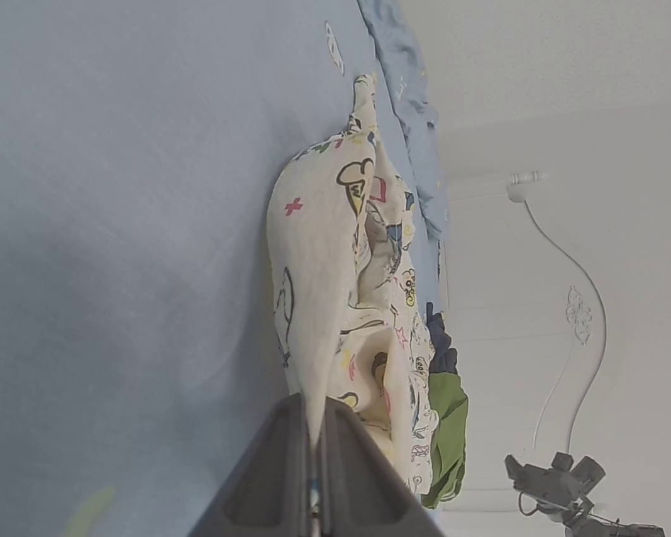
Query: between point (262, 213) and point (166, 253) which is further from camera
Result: Point (262, 213)
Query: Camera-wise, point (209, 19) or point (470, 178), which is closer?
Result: Point (209, 19)
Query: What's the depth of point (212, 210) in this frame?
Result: About 3.8 inches
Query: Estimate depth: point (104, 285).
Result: About 2.4 inches
